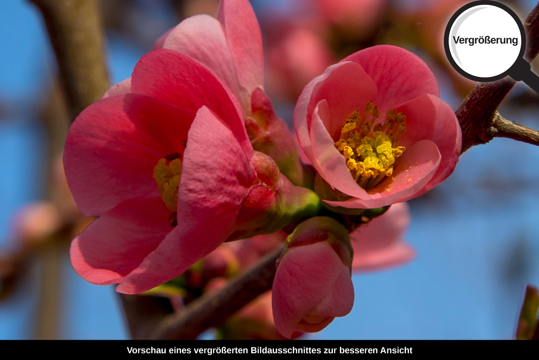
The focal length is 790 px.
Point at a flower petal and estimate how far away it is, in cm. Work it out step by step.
Pixel: (199, 203)
Edges: (147, 289), (231, 132)
Size in the image = √((231 − 147)² + (289 − 132)²) = 178 px
Real size ≈ 2.4 cm
Depth = focal length × real size / size in the image = 790 × 2.4 / 178 = 10.7 cm
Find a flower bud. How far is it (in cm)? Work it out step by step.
Pixel: (312, 277)
Edges: (290, 337), (329, 218)
Size in the image = √((329 − 290)² + (337 − 218)²) = 125 px
Real size ≈ 1.8 cm
Depth = focal length × real size / size in the image = 790 × 1.8 / 125 = 11.4 cm
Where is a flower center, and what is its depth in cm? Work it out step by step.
Pixel: (371, 145)
Edges: (361, 186), (377, 107)
Size in the image = √((377 − 361)² + (186 − 107)²) = 81 px
Real size ≈ 1.3 cm
Depth = focal length × real size / size in the image = 790 × 1.3 / 81 = 12.7 cm
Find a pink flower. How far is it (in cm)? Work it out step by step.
Pixel: (165, 174)
Edges: (117, 289), (208, 70)
Size in the image = √((208 − 117)² + (289 − 70)²) = 237 px
Real size ≈ 3.6 cm
Depth = focal length × real size / size in the image = 790 × 3.6 / 237 = 12.0 cm
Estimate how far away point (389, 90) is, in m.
0.124
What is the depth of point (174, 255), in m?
0.105
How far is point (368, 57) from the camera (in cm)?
11.9
